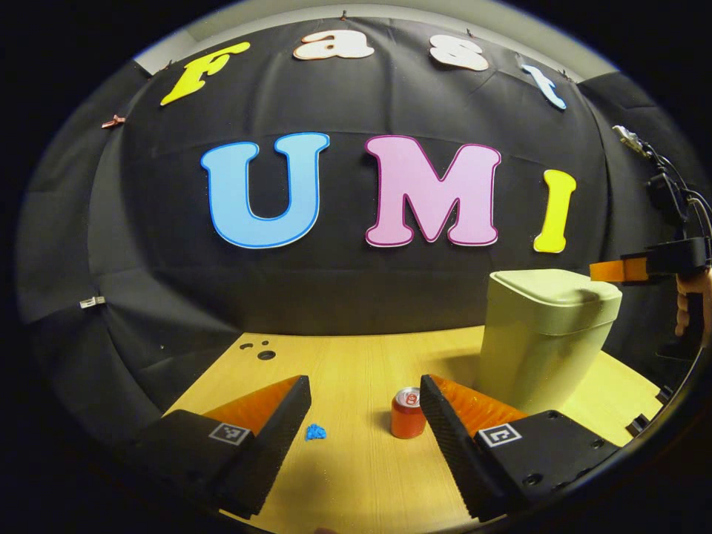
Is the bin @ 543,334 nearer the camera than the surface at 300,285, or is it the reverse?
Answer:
The bin @ 543,334, by the look of it.
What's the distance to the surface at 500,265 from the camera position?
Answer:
Close to 56.3 centimeters.
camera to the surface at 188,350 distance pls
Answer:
About 60.1 centimeters from the camera.
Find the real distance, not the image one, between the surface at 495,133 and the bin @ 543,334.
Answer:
About 58.6 centimeters, straight-line.
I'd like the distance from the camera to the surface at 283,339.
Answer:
The depth is 68.0 centimeters.
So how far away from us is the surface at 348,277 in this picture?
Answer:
Maybe 60.9 centimeters.
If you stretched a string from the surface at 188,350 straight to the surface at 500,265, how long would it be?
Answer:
Somewhere around 100.6 centimeters.
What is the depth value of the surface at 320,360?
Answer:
I'd say 56.5 centimeters.
